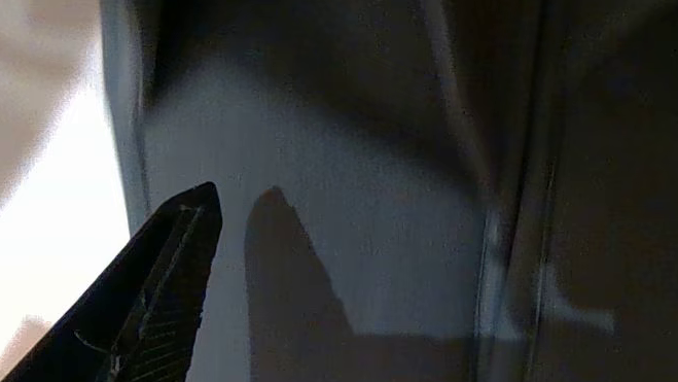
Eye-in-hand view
**Question:** Camera distance of point (25,45)? Answer in a sentence.
**Answer:** From the lens, point (25,45) is about 16.4 cm away.

**Question:** The slippers seen at (486,293) is how far from the camera? Answer in a sentence.
**Answer:** The depth of the slippers seen at (486,293) is 14.5 cm.

**Question:** How far apart are point (383,110) and the slippers seen at (486,293) in real space, point to point? Answer in a sentence.
**Answer:** The estimated distance from the slippers seen at (486,293) to point (383,110) is 4.7 cm.

**Question:** What is the depth value of point (41,116)? Answer in a sentence.
**Answer:** From where the picture was taken, point (41,116) is about 16.2 cm away.

**Question:** What's the range from the camera to point (409,234)? Answer in a sentence.
**Answer:** The estimated depth of point (409,234) from the camera is 14.6 cm.

**Question:** What is the depth value of point (402,158)? Answer in a sentence.
**Answer:** The distance between the lens and point (402,158) is 14.8 cm.

**Question:** distance from camera to point (86,6)? Answer in a sentence.
**Answer:** Seen from the camera, point (86,6) lies at a depth of 16.4 cm.

